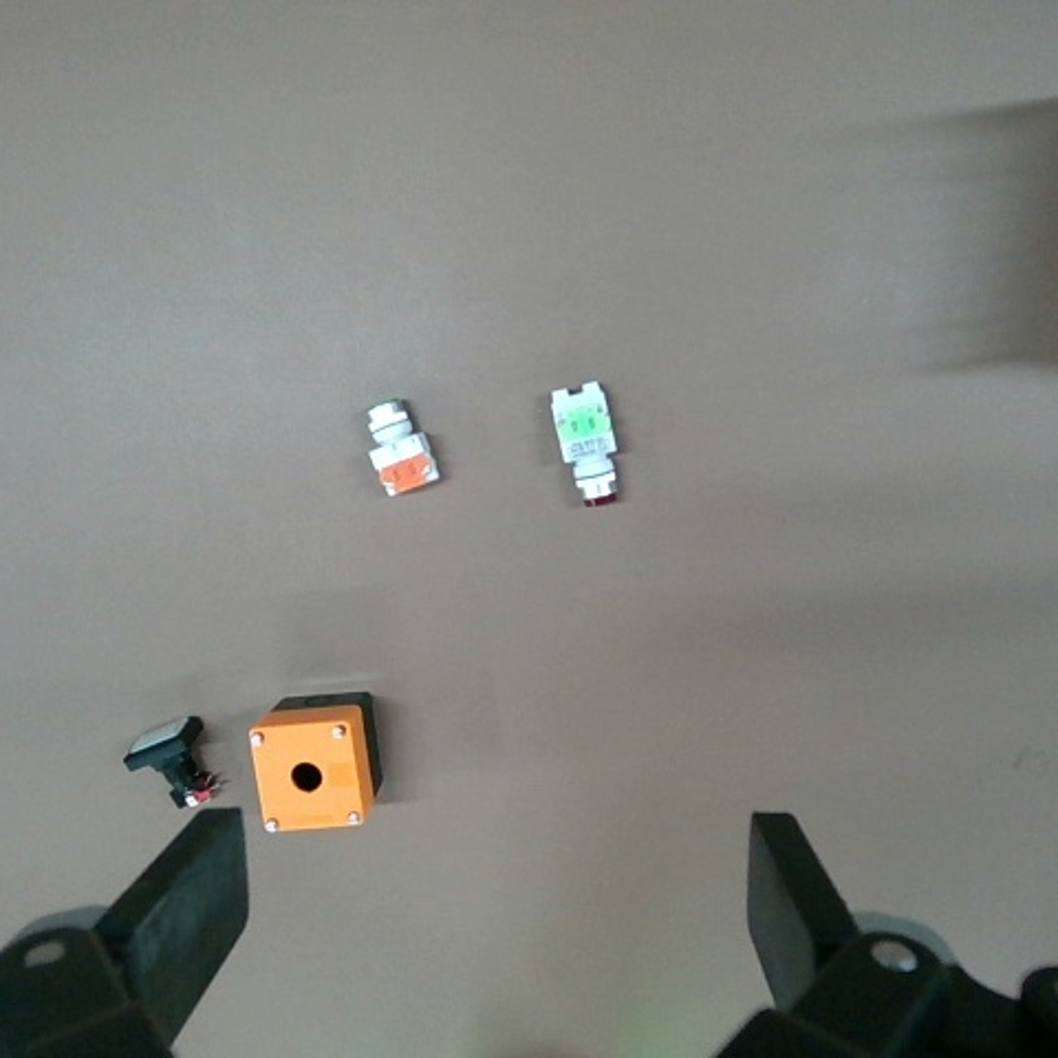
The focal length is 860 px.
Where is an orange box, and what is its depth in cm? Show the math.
Location: (316, 743)
Edges: (310, 698), (321, 828)
Apparent span = sqrt((321 - 310)**2 + (828 - 698)**2) = 130 px
Physical span ~ 9.1 cm
Distance from the camera = focal length * physical span / apparent span = 860 * 9.1 / 130 = 60.2 cm
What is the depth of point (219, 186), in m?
0.590
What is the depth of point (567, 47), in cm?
57.0
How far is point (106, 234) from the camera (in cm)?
59.6
